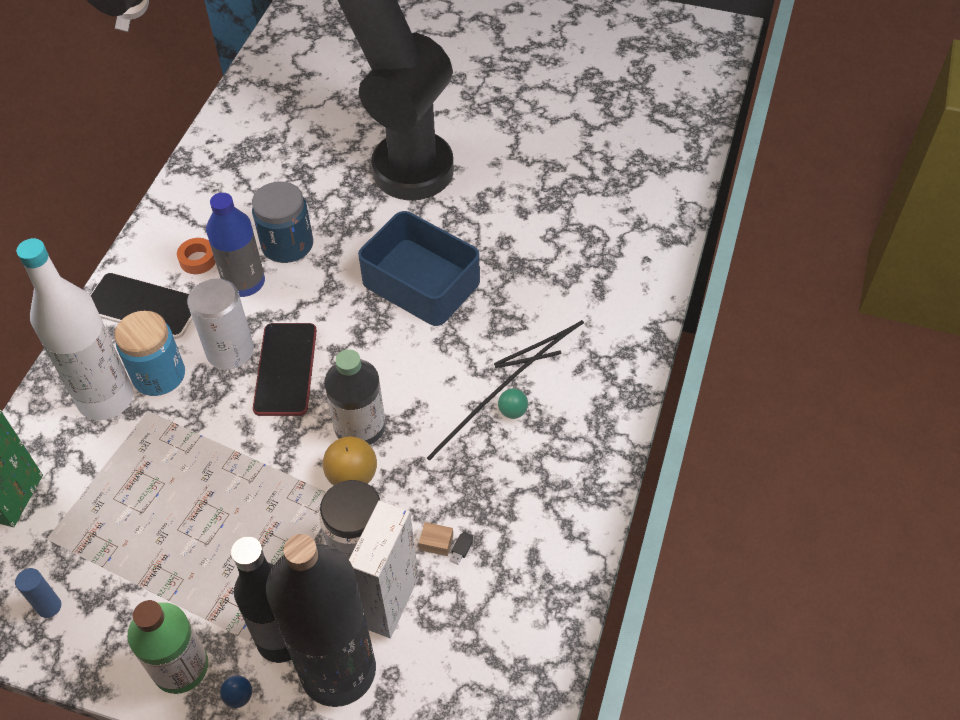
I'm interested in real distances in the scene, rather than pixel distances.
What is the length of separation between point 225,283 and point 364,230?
0.282 metres

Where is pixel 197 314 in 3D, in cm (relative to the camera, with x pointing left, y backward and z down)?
(36.1, -145.8, -5.8)

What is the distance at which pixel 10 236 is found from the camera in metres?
2.914

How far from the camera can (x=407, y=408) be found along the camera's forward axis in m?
1.513

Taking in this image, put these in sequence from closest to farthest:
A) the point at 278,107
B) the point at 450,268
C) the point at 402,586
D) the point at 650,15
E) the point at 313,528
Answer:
the point at 402,586 < the point at 313,528 < the point at 450,268 < the point at 278,107 < the point at 650,15

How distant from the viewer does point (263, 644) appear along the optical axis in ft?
4.169

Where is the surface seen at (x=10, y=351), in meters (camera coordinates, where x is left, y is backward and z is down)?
(1.113, -2.702, -0.020)

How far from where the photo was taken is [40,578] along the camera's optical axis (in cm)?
129.4

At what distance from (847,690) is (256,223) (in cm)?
145.2

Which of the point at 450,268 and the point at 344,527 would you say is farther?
the point at 450,268

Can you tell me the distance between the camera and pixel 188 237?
5.554ft

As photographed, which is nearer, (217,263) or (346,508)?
(346,508)

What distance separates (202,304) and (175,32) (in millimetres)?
2180

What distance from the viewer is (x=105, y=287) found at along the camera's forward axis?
162.8 cm

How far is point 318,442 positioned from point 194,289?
0.255 m

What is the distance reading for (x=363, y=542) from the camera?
3.978 feet

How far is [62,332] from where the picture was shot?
53.34 inches
